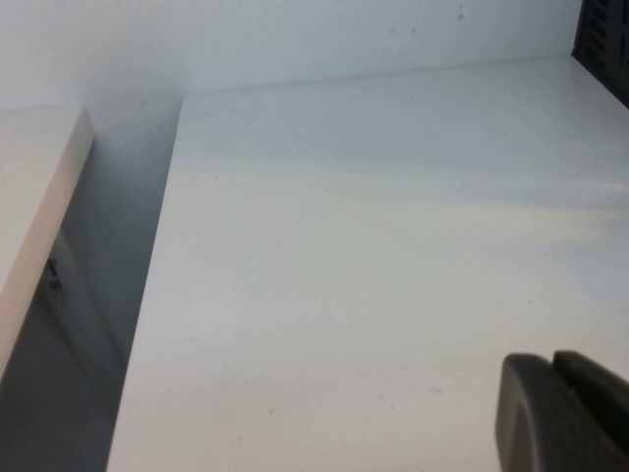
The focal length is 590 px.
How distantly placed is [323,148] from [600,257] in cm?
22.6

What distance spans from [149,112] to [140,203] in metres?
0.122

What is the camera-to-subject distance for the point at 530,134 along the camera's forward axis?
487mm

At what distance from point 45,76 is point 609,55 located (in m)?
0.518

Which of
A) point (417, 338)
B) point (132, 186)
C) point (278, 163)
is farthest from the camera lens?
point (132, 186)

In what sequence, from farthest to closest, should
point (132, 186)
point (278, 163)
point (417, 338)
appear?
point (132, 186), point (278, 163), point (417, 338)

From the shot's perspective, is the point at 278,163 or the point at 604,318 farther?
the point at 278,163

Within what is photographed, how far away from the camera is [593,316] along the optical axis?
335 millimetres

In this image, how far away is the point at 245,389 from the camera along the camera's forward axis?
314 millimetres

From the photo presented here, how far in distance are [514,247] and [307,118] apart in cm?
23.1

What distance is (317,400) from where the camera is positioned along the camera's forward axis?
1.005ft

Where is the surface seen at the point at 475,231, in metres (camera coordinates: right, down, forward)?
(0.111, -0.008, 0.400)

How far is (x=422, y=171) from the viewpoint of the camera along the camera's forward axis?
459 mm

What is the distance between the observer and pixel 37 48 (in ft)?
1.809

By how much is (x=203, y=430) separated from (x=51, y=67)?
1.376ft

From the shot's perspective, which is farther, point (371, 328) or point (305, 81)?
point (305, 81)

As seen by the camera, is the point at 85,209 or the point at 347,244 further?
the point at 85,209

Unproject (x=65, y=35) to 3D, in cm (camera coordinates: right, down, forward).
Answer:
(-22.3, -18.9, 54.5)

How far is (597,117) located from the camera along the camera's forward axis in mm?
498

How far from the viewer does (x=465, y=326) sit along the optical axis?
1.103 feet

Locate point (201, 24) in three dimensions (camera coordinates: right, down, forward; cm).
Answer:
(-9.9, -20.1, 54.6)

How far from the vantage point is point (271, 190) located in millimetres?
456

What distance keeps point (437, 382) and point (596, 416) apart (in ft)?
0.747
